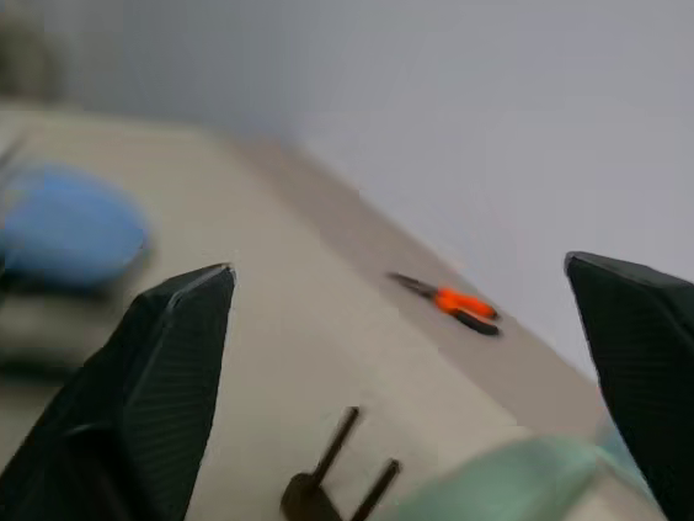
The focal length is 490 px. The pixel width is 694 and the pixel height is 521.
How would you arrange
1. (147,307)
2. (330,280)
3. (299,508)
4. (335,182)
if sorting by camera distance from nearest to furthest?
1. (147,307)
2. (299,508)
3. (330,280)
4. (335,182)

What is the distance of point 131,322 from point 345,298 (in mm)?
490

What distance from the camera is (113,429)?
2.27 inches

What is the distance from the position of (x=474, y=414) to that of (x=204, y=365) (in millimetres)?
429

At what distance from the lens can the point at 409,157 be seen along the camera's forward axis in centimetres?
77.0

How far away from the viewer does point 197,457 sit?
0.081 meters

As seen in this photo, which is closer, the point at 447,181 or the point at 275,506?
the point at 275,506

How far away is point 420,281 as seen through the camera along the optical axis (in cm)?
65.5

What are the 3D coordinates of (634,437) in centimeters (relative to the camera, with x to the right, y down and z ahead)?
(4.7, 2.9, 7.9)

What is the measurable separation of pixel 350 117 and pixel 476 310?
403 mm

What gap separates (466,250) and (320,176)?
315mm

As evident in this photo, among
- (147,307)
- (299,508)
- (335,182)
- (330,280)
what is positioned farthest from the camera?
(335,182)

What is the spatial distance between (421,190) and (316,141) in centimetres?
24.1

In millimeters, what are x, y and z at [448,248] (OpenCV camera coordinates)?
(155, -19, 739)

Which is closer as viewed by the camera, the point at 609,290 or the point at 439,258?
the point at 609,290

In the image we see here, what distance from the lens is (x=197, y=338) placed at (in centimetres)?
8.1

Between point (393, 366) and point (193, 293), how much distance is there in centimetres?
42.2

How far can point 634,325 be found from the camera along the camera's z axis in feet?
0.251

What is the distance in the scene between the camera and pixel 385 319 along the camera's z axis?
1.811 ft

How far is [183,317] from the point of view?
74 millimetres

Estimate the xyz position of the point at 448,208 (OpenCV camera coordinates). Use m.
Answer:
(0.154, -0.078, 0.731)

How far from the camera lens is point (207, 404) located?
8.5 centimetres
